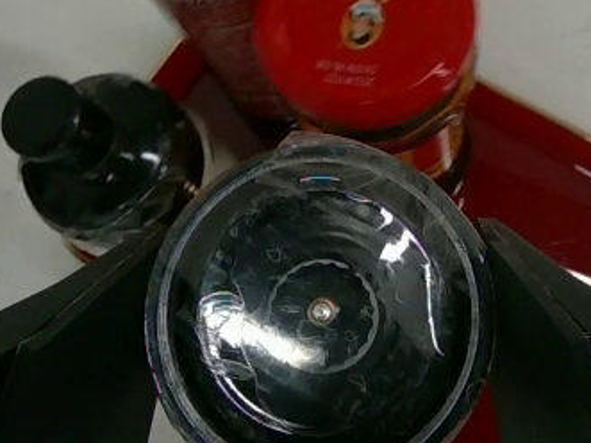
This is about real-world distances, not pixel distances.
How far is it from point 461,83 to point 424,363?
0.104 metres

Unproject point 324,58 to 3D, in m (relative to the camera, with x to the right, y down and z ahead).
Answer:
(0.008, -0.046, 0.195)

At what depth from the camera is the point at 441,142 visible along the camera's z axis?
24.0cm

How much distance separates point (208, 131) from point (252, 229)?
0.758ft

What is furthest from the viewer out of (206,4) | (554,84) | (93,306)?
(554,84)

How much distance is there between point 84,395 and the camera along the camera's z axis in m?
0.102

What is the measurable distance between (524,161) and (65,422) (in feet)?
0.860

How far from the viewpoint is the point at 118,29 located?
0.378m

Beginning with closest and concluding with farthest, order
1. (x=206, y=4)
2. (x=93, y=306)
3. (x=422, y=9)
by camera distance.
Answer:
(x=93, y=306) < (x=422, y=9) < (x=206, y=4)

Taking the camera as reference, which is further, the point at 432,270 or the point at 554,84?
the point at 554,84

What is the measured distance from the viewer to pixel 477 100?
12.74 inches

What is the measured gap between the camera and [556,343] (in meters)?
0.089

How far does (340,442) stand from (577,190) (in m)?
0.226

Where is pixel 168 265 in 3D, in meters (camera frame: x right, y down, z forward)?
(-0.022, 0.007, 0.127)

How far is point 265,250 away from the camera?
0.416 ft

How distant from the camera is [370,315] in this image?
4.84 inches

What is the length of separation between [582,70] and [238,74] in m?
0.165

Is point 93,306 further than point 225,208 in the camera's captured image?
No

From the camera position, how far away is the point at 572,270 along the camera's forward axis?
299 millimetres

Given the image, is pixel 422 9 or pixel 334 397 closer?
pixel 334 397

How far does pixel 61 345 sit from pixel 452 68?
0.438 feet

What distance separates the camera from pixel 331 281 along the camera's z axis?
0.410 feet

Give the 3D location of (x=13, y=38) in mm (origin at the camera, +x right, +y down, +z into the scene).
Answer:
(-156, -102, 392)
